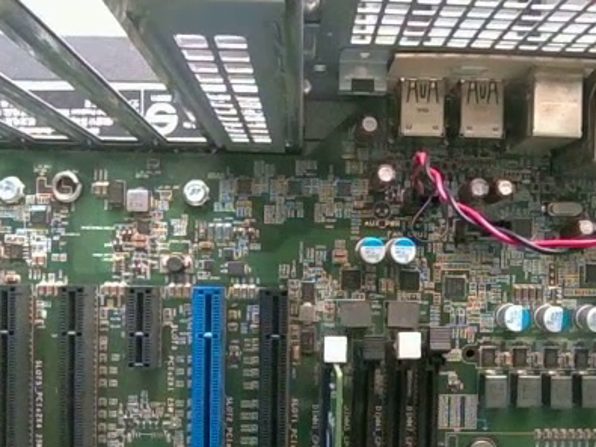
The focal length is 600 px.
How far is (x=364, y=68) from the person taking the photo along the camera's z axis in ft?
0.551

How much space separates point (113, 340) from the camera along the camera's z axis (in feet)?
0.626

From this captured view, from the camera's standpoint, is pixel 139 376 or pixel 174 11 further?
pixel 139 376

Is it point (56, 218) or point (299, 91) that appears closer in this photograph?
point (299, 91)

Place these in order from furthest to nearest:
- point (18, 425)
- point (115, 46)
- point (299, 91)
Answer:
1. point (18, 425)
2. point (299, 91)
3. point (115, 46)

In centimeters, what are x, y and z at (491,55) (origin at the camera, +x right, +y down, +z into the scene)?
(5.2, -4.5, 16.1)

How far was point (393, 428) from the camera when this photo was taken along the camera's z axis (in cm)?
18.5

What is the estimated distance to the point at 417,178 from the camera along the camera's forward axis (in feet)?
0.581

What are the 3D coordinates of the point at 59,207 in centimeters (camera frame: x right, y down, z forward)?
(-7.6, -0.5, 19.4)

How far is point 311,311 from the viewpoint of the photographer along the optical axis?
19.0 cm

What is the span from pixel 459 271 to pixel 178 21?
5.08 inches

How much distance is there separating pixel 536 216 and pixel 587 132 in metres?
0.035

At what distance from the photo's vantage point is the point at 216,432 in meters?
0.180

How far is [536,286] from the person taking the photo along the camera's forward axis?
0.191 m

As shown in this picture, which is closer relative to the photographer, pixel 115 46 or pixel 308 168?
pixel 115 46

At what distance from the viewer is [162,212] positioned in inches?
7.63

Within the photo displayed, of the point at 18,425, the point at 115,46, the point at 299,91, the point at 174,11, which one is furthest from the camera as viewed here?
the point at 18,425

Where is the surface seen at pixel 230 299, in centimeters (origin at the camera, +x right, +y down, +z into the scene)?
(-2.2, 2.5, 19.1)

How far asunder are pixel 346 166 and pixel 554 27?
7.4 cm

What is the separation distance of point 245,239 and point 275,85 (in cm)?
7.7

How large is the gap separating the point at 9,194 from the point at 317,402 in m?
0.119

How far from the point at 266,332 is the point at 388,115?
0.079 metres

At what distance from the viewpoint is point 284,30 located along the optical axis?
0.316 feet
